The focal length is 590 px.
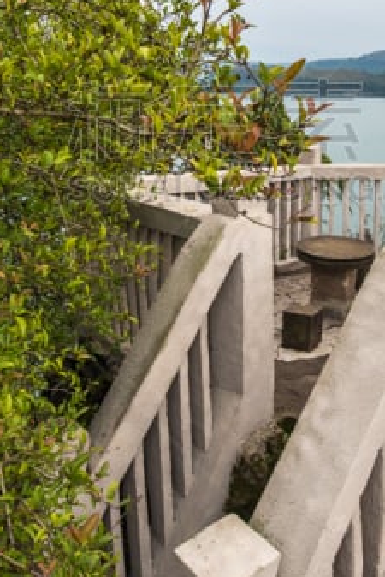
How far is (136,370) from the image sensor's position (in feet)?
12.3

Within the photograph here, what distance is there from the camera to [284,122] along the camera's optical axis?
240 centimetres

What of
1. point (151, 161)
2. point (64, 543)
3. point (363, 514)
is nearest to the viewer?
point (64, 543)

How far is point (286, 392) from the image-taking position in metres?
4.92

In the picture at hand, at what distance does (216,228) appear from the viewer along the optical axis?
3.52 meters

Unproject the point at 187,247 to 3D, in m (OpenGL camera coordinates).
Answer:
(-0.02, 0.27, -3.62)

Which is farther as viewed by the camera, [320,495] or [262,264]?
[262,264]

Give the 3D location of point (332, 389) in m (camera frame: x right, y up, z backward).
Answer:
(0.67, -0.45, -2.93)

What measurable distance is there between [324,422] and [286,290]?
162 inches

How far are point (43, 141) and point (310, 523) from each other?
80.8 inches

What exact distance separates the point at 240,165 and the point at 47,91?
79 centimetres

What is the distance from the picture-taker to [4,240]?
261cm

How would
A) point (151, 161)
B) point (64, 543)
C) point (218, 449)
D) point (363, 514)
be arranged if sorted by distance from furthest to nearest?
point (218, 449) > point (363, 514) > point (151, 161) > point (64, 543)

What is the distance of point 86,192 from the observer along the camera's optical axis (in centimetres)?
296

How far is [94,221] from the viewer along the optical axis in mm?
3477

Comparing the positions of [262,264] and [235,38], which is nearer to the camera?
[235,38]

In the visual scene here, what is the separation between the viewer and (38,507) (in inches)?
87.2

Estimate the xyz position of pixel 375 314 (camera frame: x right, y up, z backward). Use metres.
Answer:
(0.90, -0.11, -2.90)

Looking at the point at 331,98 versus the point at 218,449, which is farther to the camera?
the point at 218,449

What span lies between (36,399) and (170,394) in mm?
1263

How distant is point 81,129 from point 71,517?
145cm

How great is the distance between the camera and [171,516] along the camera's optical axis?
4.16 metres

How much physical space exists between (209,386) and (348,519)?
4.30 feet
